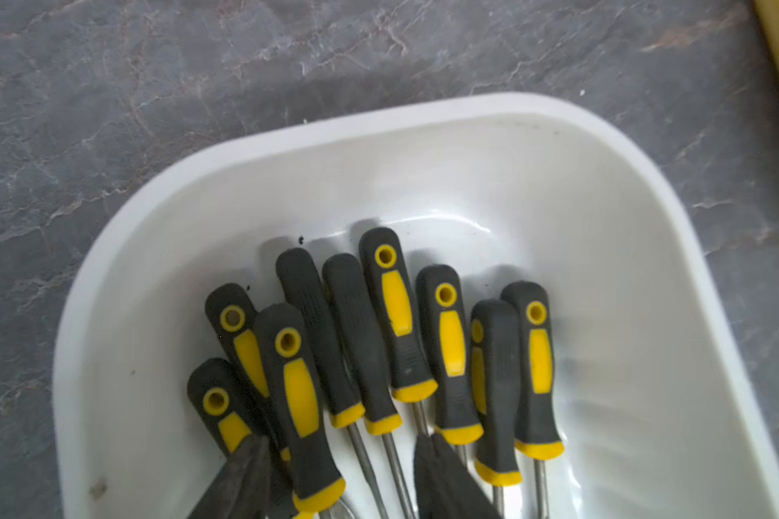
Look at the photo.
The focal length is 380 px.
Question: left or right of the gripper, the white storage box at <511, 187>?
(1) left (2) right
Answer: 2

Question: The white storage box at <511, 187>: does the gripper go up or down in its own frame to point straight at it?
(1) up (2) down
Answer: 1

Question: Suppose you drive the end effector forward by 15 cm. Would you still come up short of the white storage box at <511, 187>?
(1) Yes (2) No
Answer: 2

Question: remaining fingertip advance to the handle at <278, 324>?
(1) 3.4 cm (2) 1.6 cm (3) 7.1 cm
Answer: 1

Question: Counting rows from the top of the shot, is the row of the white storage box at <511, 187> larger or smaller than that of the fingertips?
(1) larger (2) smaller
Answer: 2

